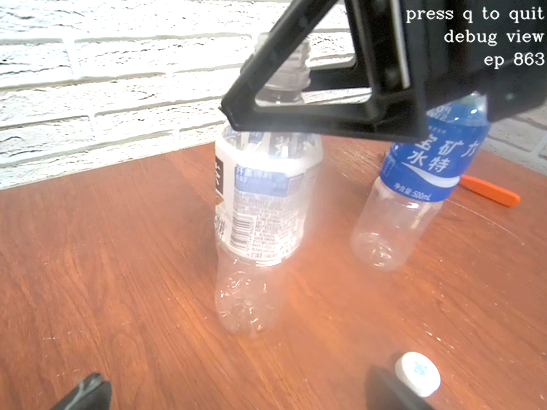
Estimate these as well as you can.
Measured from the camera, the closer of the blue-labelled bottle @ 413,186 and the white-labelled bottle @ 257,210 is the white-labelled bottle.
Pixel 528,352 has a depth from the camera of 0.280 m.
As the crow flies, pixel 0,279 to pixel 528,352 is 0.533 m.
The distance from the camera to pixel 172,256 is 0.307 m.
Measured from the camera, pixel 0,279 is 0.250 m away.
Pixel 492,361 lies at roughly 0.267 m from the camera.
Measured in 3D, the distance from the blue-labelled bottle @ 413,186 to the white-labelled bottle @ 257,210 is 0.178 m.
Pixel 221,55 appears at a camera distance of 0.506 m.
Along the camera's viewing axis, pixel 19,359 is 0.199 m out.
